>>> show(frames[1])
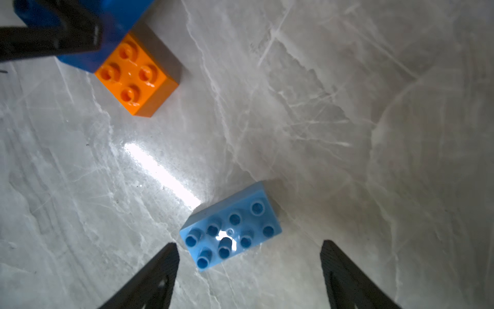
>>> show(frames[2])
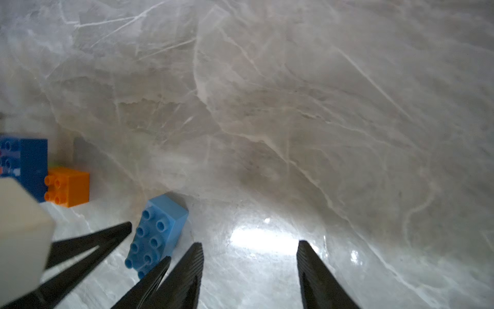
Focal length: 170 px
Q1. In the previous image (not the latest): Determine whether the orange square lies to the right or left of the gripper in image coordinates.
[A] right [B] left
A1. B

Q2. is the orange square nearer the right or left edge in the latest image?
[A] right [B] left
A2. B

